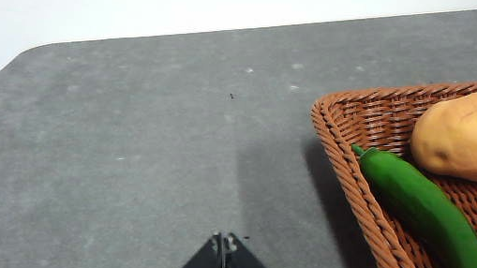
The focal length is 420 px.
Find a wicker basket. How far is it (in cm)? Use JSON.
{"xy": [378, 116], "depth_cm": 34.9}
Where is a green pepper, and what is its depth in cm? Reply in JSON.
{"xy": [425, 212], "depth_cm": 24.8}
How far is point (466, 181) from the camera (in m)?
0.31
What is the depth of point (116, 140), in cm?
43.5
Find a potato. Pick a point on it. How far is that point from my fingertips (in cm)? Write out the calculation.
Where the fingertips would meet: at (223, 247), depth ≈ 13.3 cm
Potato: at (463, 138), depth ≈ 28.7 cm
Forward = object depth − fingertip depth = 28.7 − 13.3 = 15.4 cm
Right of the fingertips ≈ 16.1 cm
Down from the fingertips ≈ -4.3 cm
Total distance = √(forward² + right² + down²) = √(15.4² + 16.1² + (-4.3)²) = 22.7 cm
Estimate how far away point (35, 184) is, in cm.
37.7
